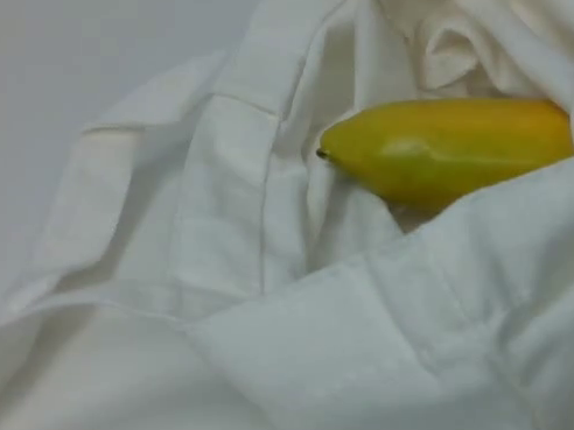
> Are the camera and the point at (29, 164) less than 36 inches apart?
yes
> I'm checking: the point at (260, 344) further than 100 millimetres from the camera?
yes
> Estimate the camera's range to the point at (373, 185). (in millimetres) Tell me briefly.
The point at (373, 185) sits 337 millimetres from the camera.
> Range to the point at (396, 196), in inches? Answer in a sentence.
The camera sees the point at (396, 196) at a depth of 13.3 inches.
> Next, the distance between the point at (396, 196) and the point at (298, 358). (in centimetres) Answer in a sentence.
In the real scene, the point at (396, 196) and the point at (298, 358) are separated by 11.5 centimetres, point to point.
